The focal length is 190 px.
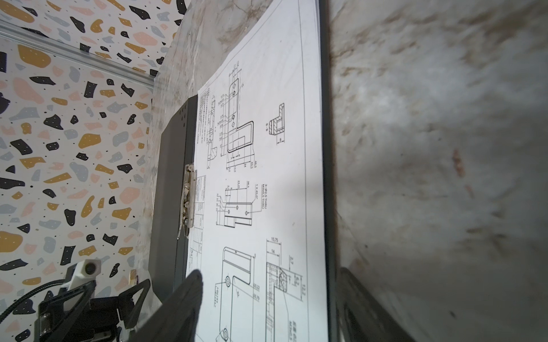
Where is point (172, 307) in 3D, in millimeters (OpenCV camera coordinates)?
(-35, 47, 69)

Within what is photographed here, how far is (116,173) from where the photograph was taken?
0.679m

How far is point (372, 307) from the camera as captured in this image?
68mm

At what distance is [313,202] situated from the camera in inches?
4.46

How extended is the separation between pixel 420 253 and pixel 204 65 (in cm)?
32.8

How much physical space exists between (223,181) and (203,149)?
0.075 metres

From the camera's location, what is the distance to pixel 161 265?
340mm

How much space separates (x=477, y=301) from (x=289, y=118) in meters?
0.117

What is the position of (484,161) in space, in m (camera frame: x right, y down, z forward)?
(0.072, -0.003, 0.064)

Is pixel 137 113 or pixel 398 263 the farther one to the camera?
pixel 137 113

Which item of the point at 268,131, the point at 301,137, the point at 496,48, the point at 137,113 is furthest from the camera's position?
the point at 137,113

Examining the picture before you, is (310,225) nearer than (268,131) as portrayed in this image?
Yes

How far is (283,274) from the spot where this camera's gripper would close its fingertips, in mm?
35

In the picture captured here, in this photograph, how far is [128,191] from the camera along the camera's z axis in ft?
2.287

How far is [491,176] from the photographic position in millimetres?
62

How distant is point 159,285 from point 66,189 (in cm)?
53.3

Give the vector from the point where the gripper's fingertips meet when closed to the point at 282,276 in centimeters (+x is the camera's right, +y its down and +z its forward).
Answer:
(0.9, 1.5, 3.2)

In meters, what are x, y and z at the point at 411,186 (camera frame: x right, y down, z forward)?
(0.058, 0.007, 0.078)

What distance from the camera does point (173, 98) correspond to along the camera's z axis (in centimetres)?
43.4

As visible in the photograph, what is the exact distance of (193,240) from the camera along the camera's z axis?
0.807ft

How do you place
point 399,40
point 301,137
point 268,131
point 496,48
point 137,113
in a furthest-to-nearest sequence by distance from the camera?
point 137,113
point 268,131
point 301,137
point 399,40
point 496,48

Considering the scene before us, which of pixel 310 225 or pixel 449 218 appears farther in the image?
pixel 310 225

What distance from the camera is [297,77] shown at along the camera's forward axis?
134 mm

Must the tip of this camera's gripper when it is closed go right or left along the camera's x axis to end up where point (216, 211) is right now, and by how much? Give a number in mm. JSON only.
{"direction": "left", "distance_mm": 56}

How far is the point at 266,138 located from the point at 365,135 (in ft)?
0.253

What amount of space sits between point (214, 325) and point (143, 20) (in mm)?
665

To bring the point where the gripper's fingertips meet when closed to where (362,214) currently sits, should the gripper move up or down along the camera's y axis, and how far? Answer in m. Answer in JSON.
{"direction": "up", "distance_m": 0.030}
